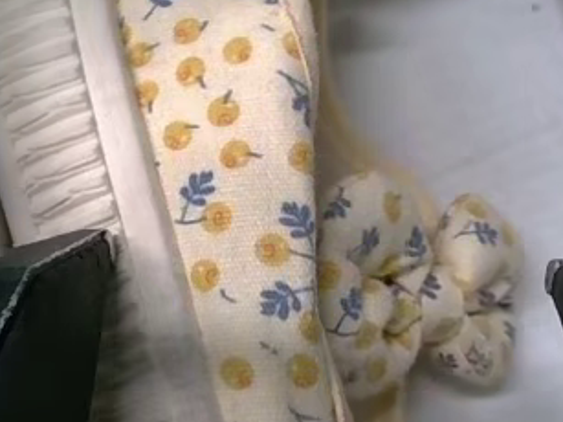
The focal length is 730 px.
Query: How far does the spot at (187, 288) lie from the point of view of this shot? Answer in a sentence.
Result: The depth of the spot at (187, 288) is 10.4 centimetres.
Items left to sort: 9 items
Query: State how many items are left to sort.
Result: 9 items
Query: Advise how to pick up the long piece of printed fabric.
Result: Pinch it gently across its narrow width, keeping clear of the bunched fabric beside it.
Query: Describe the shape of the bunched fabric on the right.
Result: It is made of puffy, rounded lobes gathered together, like bows or knots.
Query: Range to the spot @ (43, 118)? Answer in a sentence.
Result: The distance between the lens and the spot @ (43, 118) is 11.4 centimetres.
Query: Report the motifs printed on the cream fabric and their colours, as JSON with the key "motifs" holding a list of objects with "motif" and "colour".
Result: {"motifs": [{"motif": "round fruit or berries", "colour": "yellow"}, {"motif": "leafy sprigs", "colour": "blue"}]}
